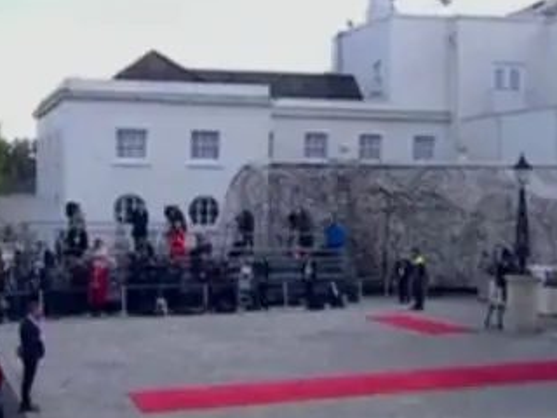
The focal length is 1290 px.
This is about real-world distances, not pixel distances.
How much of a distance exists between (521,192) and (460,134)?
69.7 feet

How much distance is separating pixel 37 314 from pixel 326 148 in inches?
1191

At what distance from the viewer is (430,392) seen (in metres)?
19.8

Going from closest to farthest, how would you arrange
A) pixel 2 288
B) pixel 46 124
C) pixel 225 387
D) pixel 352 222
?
pixel 225 387 < pixel 2 288 < pixel 352 222 < pixel 46 124

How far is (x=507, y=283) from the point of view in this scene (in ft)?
92.4

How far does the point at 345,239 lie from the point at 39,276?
9.72 meters

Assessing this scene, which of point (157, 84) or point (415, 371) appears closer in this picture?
point (415, 371)

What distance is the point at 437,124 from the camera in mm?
49759

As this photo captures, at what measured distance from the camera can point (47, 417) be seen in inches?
721

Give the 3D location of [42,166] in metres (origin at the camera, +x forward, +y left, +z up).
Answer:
(51.71, 9.44, 1.71)

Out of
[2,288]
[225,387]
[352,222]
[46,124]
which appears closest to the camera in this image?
[225,387]

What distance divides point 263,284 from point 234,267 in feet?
3.09

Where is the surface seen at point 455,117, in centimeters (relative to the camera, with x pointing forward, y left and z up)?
(4956, -681, 352)

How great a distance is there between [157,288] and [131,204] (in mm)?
11729

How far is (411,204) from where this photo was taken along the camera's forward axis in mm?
40761

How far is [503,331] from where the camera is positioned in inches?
1097

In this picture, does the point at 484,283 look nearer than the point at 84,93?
Yes

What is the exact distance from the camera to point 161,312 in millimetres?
32962

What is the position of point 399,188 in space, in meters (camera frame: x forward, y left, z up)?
(40.80, -3.84, 0.63)

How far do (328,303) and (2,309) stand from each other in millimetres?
8544

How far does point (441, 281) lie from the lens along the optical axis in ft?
132

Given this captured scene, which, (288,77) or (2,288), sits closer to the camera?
(2,288)

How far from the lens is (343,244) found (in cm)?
3722
